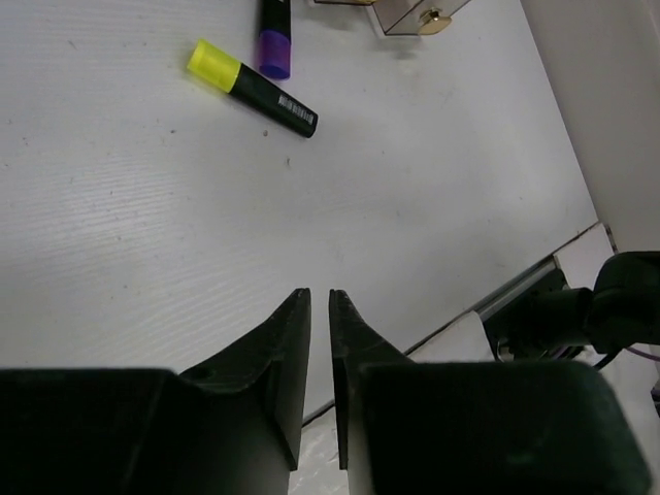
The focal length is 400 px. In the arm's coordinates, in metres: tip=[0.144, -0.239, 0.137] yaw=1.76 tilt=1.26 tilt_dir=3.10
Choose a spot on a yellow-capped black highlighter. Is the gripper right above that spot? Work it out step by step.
Yellow-capped black highlighter: pixel (211, 64)
Spot straight below the gripper: (202, 329)
Gap right in the picture ≈ -0.018 m, after correcting for the viewing angle (in raw pixels, the point is right of the landing spot)
Gap up in the picture ≈ 0.178 m
Picture right, in the arm's axes = (cos(yaw), sin(yaw)) = (cos(1.76), sin(1.76)) = (-0.188, 0.982)
Picture up, in the arm's axes = (-sin(yaw), cos(yaw)) = (-0.982, -0.188)
Move = gap right × picture right + gap up × picture up = -0.018 × (-0.188, 0.982) + 0.178 × (-0.982, -0.188) = (-0.171, -0.051) m
Target = tip + move = (0.144, -0.239) + (-0.171, -0.051) = (-0.027, -0.290) m
Distance to move = √((-0.171)² + (-0.051)²) = 0.178 m
Lined up (within 0.02 m)? 0.178 ≥ 0.02, so no
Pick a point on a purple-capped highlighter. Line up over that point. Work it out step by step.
Purple-capped highlighter: pixel (273, 61)
Spot straight below the gripper: (202, 329)
Gap right in the picture ≈ 0.029 m
Gap up in the picture ≈ 0.204 m
Picture right, in the arm's axes = (cos(yaw), sin(yaw)) = (cos(1.76), sin(1.76)) = (-0.188, 0.982)
Picture up, in the arm's axes = (-sin(yaw), cos(yaw)) = (-0.982, -0.188)
Move = gap right × picture right + gap up × picture up = 0.029 × (-0.188, 0.982) + 0.204 × (-0.982, -0.188) = (-0.206, -0.010) m
Target = tip + move = (0.144, -0.239) + (-0.206, -0.010) = (-0.062, -0.249) m
Distance to move = √((-0.206)² + (-0.010)²) = 0.206 m
Lined up to begin with (within 0.02 m)? 0.206 ≥ 0.02, so no
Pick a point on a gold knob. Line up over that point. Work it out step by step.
Gold knob: pixel (431, 21)
Spot straight below the gripper: (202, 329)
Gap right in the picture ≈ 0.180 m
Gap up in the picture ≈ 0.306 m
Picture right, in the arm's axes = (cos(yaw), sin(yaw)) = (cos(1.76), sin(1.76)) = (-0.188, 0.982)
Picture up, in the arm's axes = (-sin(yaw), cos(yaw)) = (-0.982, -0.188)
Move = gap right × picture right + gap up × picture up = 0.180 × (-0.188, 0.982) + 0.306 × (-0.982, -0.188) = (-0.334, 0.119) m
Target = tip + move = (0.144, -0.239) + (-0.334, 0.119) = (-0.190, -0.120) m
Distance to move = √((-0.334)² + 0.119²) = 0.355 m
Lined up to begin with (within 0.02 m)? 0.355 ≥ 0.02, so no
